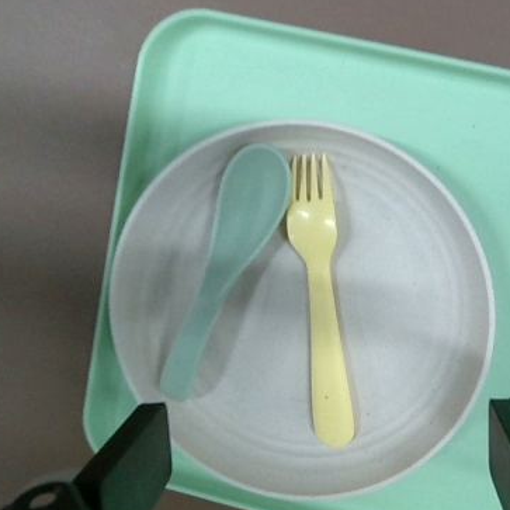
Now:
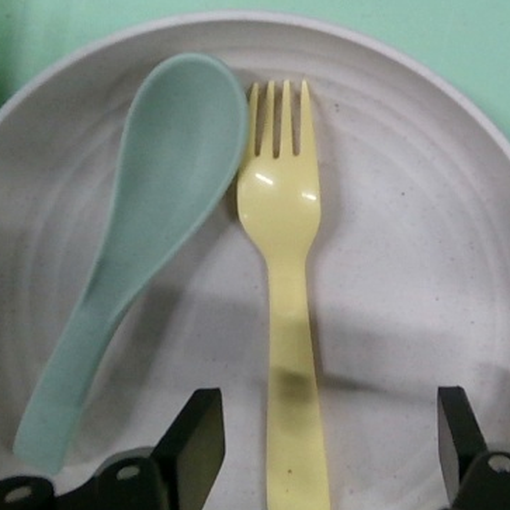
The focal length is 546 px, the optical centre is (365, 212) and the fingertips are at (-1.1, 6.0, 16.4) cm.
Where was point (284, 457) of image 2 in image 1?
[322, 388]
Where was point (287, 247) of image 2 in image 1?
[318, 255]
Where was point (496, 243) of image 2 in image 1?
[448, 247]
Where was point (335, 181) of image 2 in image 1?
[345, 212]
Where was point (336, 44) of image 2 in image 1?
[341, 134]
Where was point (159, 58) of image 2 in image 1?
[238, 146]
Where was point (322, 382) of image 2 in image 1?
[344, 339]
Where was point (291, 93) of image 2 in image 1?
[316, 161]
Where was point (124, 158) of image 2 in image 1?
[220, 206]
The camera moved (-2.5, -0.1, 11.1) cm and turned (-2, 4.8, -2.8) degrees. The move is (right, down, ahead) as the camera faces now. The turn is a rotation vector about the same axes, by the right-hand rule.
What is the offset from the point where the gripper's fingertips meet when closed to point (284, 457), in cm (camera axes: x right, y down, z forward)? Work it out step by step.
Same point in image 1: (322, 388)
Lens distortion: small
Corrected for the turn = (322, 388) rotated by (2, -4.8, 2.8) degrees = (268, 366)
Shift in y = 366 - 457 = -91 px
Pixels from centre = 366 - 212 = 154 px
Depth = (focal length * move down - pixels from centre * move ahead) / shift = (546 * (-0.1) - 154 * 11.1) / (-91) = (-54.6 - 1709.4) / (-91) = -1764 / (-91) = 19.4 cm
Right of the camera = (x - centre x) * depth / focal length = (284 - 365) * 19.4 / 546 = -2.9 cm
Down from the camera = (y - centre y) * depth / focal length = (457 - 212) * 19.4 / 546 = 8.7 cm
From the fingertips = (right, down, depth) - fingertips = (-2.9, 8.7, 19.4) - (-1.1, 6.0, 16.4) = (-1.8, 2.7, 3.0) cm
Between the fingers? no
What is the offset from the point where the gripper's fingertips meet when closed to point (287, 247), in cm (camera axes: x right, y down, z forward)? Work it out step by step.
Same point in image 1: (318, 255)
Lens distortion: small
Corrected for the turn = (318, 255) rotated by (2, -4.8, 2.8) degrees = (270, 233)
Shift in x = 270 - 287 = -17 px
Pixels from centre = 270 - 365 = -95 px
Depth = (focal length * move right - pixels from centre * move ahead) / shift = (546 * (-2.5) - (-95) * 11.1) / (-17) = (-1365 - (-1054.5)) / (-17) = -310.5 / (-17) = 18.3 cm
Right of the camera = (x - centre x) * depth / focal length = (287 - 365) * 18.3 / 546 = -2.6 cm
Down from the camera = (y - centre y) * depth / focal length = (247 - 212) * 18.3 / 546 = 1.2 cm
From the fingertips = (right, down, depth) - fingertips = (-2.6, 1.2, 18.3) - (-1.1, 6.0, 16.4) = (-1.5, -4.8, 1.9) cm
Between the fingers? no
